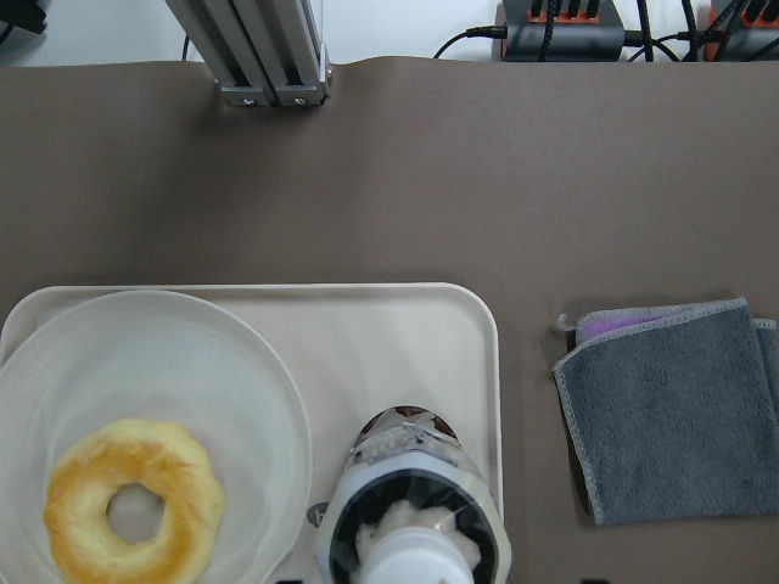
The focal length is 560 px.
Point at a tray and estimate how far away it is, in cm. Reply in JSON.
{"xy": [363, 347], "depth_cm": 35.5}
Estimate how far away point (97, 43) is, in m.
0.495
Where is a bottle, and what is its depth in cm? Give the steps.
Pixel: (412, 516)
Opposite edges: (334, 495), (489, 495)
Size in the image = 489 − 334 = 155 px
Physical size ≈ 6.1 cm
Distance from the camera = focal length × physical size / size in the image = 560 × 6.1 / 155 = 22.0 cm
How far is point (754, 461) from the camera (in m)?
0.337
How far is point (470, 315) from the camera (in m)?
0.356
